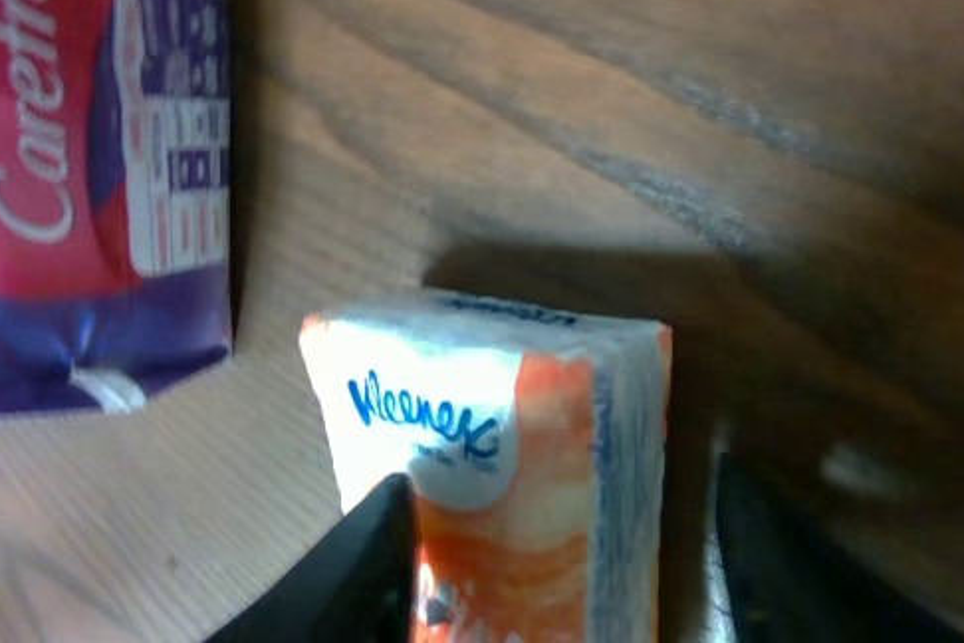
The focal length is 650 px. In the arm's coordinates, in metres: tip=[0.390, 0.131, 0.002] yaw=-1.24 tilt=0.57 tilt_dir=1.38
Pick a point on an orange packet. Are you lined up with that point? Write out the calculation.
Orange packet: pixel (490, 395)
Spot straight below the gripper: (548, 519)
Offset right in the picture ~ 0.001 m
Offset up in the picture ~ 0.023 m
Picture right, in the arm's axes = (cos(yaw), sin(yaw)) = (cos(-1.24), sin(-1.24)) = (0.325, -0.946)
Picture up, in the arm's axes = (-sin(yaw), cos(yaw)) = (0.946, 0.325)
Move = offset right * picture right + offset up * picture up = 0.001 * (0.325, -0.946) + 0.023 * (0.946, 0.325) = (0.022, 0.007) m
New position = tip + move = (0.390, 0.131) + (0.022, 0.007) = (0.412, 0.138) m
Length of the move = sqrt(0.022**2 + 0.007**2) = 0.023 m
Lined up (within 0.02 m)? 0.023 >= 0.02, so no
